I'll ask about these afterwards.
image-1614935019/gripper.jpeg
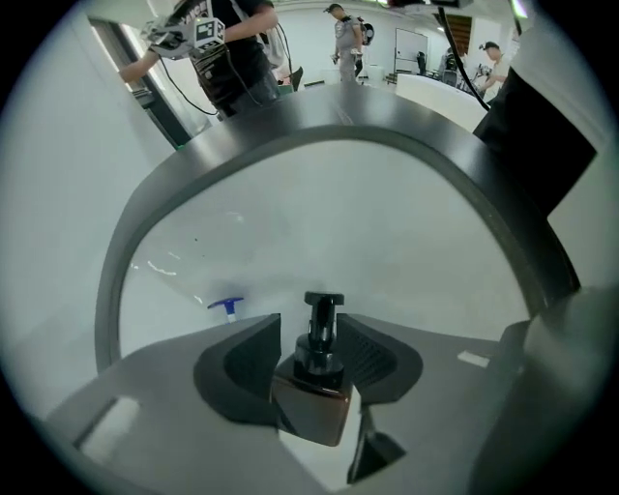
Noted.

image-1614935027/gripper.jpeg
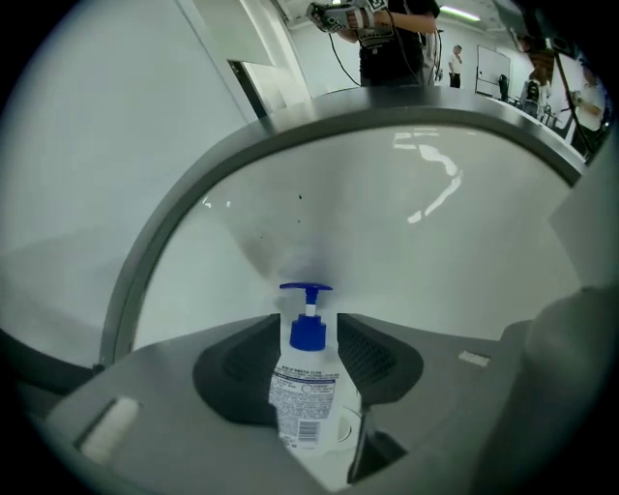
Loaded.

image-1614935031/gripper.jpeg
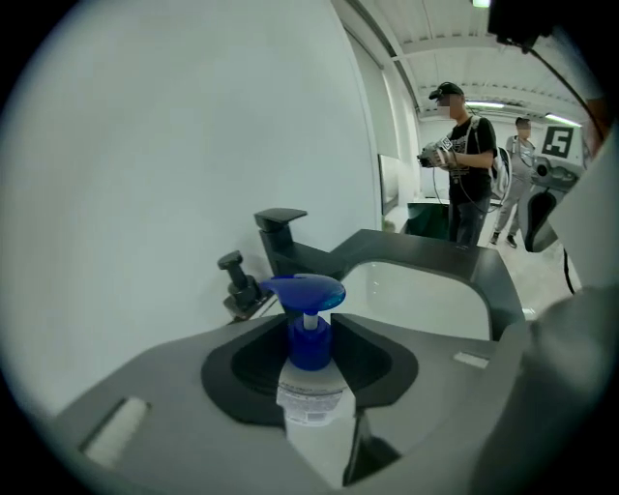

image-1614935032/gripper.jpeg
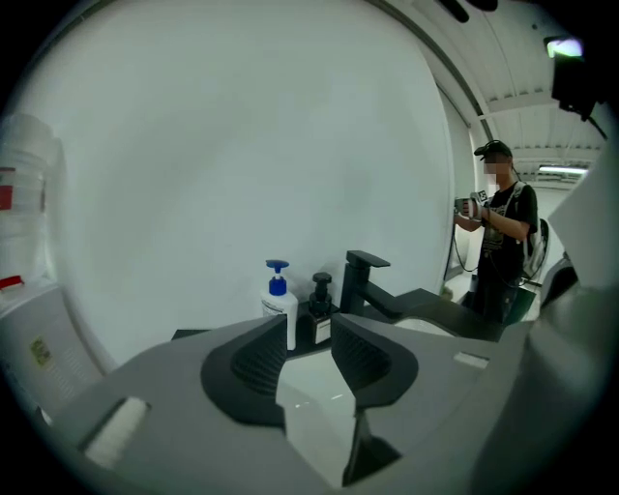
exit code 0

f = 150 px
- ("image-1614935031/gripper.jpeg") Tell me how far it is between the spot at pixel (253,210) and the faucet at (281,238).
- 9.2 centimeters
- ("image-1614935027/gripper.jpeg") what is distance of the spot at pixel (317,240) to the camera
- 12.7 centimeters
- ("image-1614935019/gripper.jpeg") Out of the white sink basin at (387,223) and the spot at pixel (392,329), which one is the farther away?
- the white sink basin at (387,223)
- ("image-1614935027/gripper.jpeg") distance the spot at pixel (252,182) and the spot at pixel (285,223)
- 4.2 centimeters
